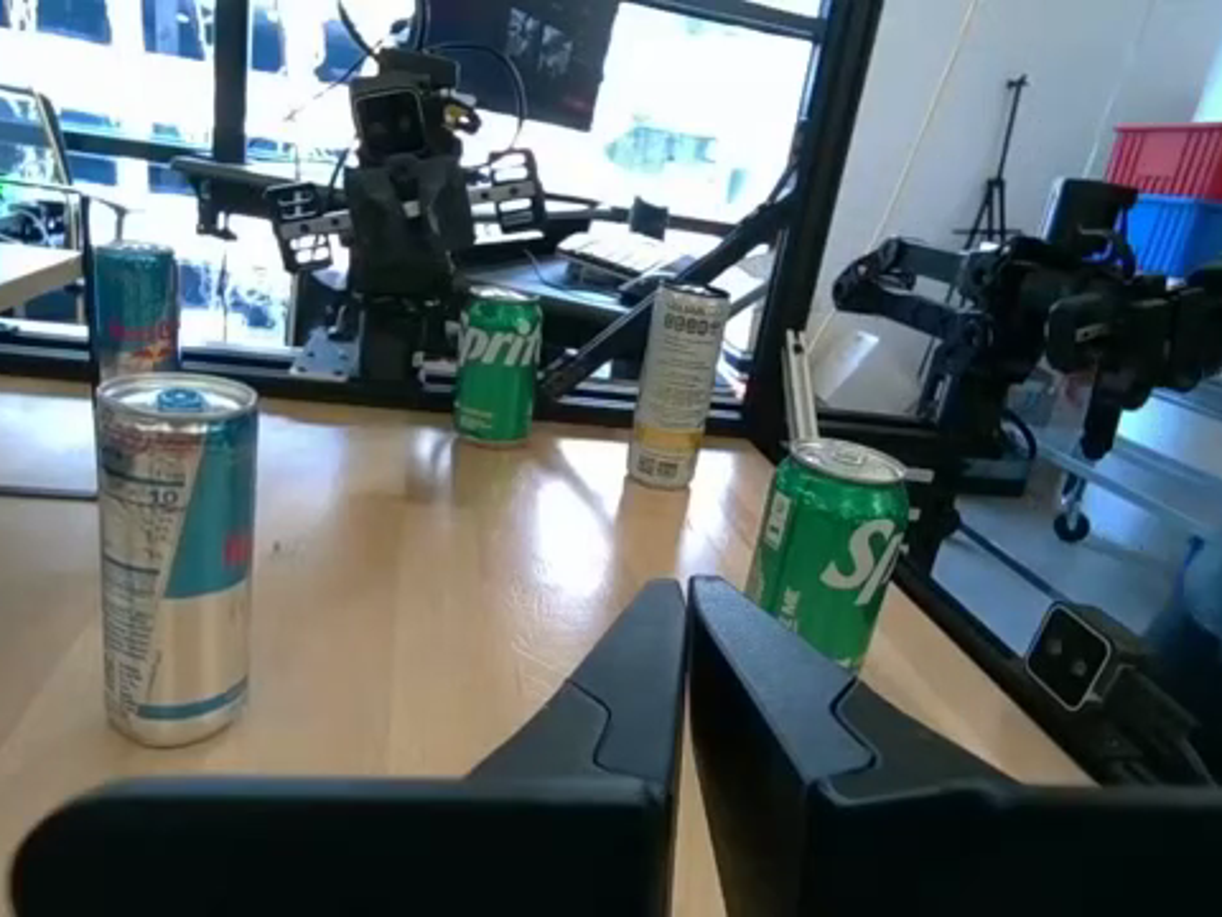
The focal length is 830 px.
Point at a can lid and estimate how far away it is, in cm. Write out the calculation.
Pixel: (851, 462)
Opposite edges: (795, 448), (904, 475)
Span in pixels = √((904 - 795)² + (475 - 448)²) = 112 px
Actual span ≈ 5.0 cm
Depth = focal length × actual span / span in pixels = 830 × 5.0 / 112 = 37.1 cm
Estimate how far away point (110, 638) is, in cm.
30.4
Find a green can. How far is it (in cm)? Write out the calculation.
Pixel: (833, 526)
Opposite edges: (763, 527), (889, 568)
Span in pixels = √((889 - 763)² + (568 - 527)²) = 133 px
Actual span ≈ 5.9 cm
Depth = focal length × actual span / span in pixels = 830 × 5.9 / 133 = 36.8 cm
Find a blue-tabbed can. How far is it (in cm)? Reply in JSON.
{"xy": [138, 289], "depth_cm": 54.0}
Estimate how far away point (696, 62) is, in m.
3.07
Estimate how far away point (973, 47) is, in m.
2.98
